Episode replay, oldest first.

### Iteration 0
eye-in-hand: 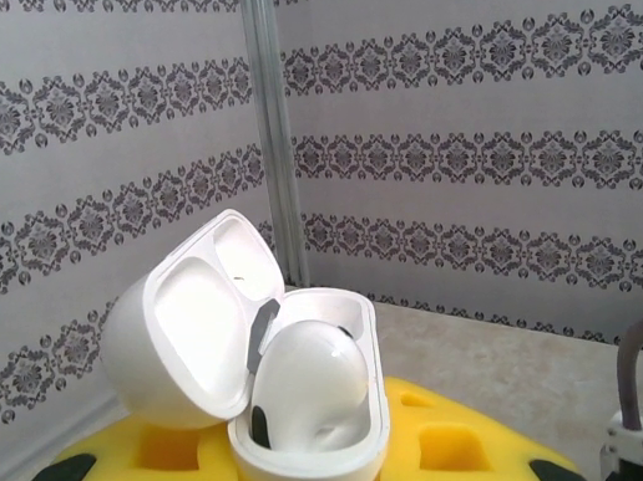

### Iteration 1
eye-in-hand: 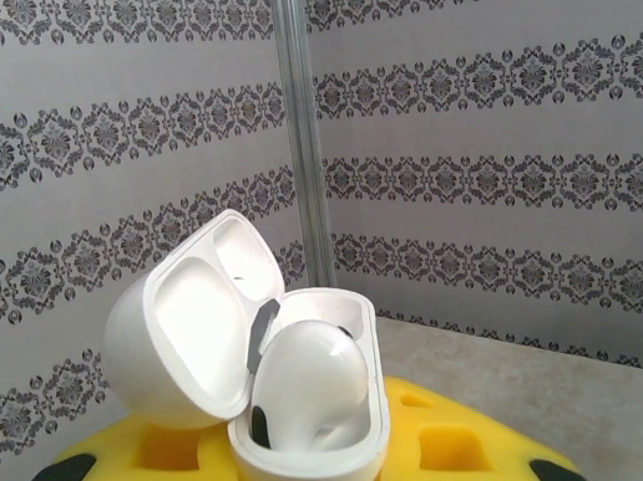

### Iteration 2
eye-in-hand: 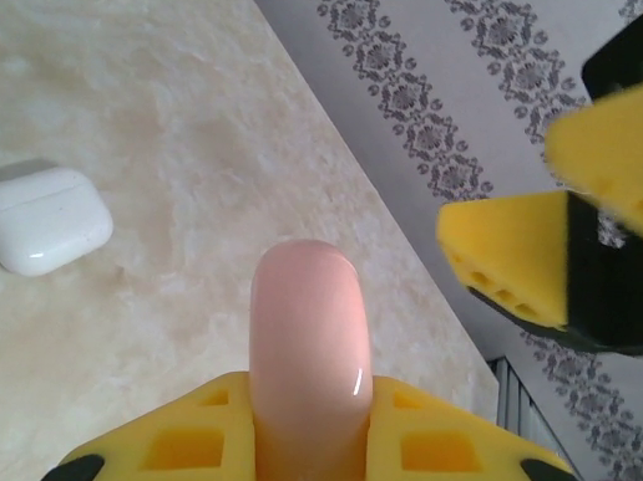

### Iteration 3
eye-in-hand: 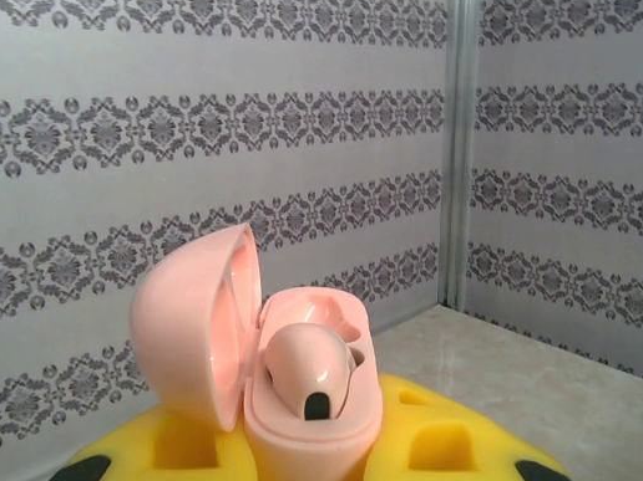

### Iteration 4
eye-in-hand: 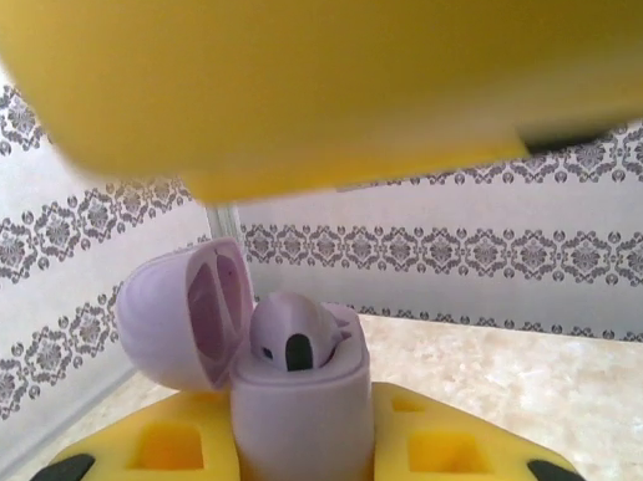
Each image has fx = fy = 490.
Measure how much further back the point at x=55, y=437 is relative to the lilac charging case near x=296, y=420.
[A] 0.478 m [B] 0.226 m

A

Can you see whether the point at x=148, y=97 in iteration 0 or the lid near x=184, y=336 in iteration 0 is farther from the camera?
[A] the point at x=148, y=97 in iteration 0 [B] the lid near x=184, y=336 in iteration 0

A

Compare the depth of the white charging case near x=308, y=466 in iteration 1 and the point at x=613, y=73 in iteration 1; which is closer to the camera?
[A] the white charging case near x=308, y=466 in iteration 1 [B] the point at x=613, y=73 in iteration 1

A

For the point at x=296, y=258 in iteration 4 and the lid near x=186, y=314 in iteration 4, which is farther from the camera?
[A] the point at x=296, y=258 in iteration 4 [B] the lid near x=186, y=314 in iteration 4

A

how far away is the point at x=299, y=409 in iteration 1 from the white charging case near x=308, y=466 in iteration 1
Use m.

0.009 m.

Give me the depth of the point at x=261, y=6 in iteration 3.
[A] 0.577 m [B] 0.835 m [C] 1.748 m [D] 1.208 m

A

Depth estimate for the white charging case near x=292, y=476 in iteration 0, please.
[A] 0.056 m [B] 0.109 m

A

